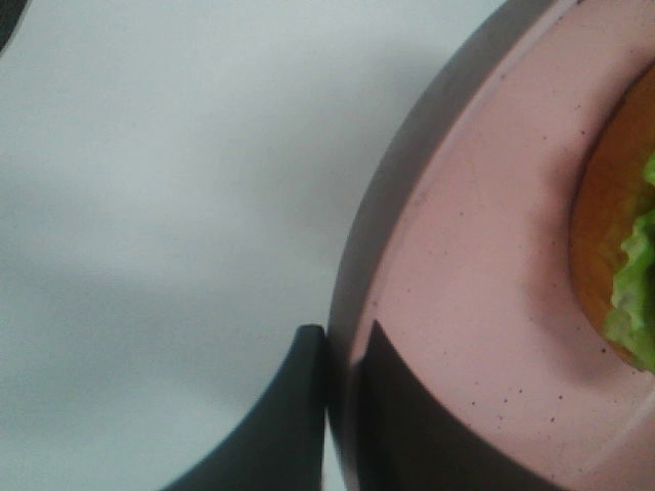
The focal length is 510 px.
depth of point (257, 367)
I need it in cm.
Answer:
26.0cm
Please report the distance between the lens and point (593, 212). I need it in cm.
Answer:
13.7cm
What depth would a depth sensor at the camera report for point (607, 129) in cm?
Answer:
13.5cm
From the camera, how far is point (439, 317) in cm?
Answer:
13.2cm
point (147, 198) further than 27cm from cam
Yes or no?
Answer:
no
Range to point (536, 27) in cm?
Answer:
7.9cm
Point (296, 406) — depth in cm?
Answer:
8.1cm
